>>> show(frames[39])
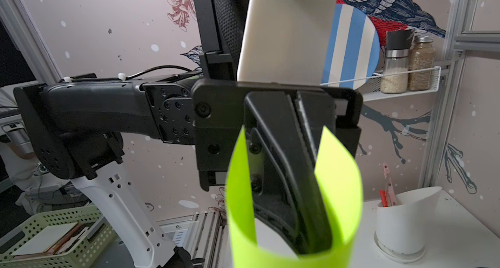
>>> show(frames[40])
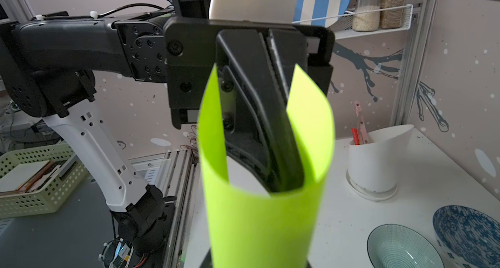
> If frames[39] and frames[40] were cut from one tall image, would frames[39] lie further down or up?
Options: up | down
up
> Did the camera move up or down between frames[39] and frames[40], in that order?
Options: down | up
down
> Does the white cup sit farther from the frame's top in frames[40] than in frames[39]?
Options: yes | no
no
